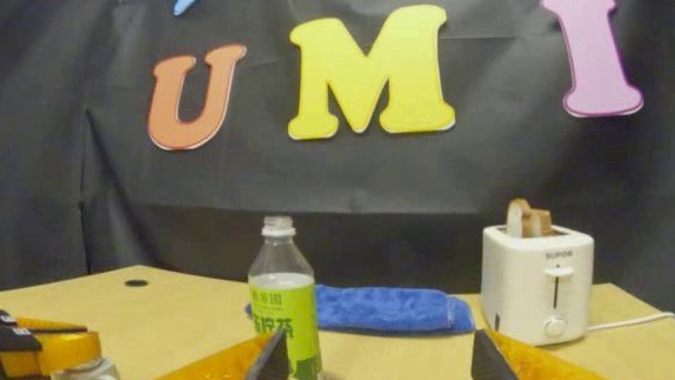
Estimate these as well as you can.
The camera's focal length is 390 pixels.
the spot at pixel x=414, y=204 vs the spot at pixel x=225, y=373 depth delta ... 58.8 centimetres
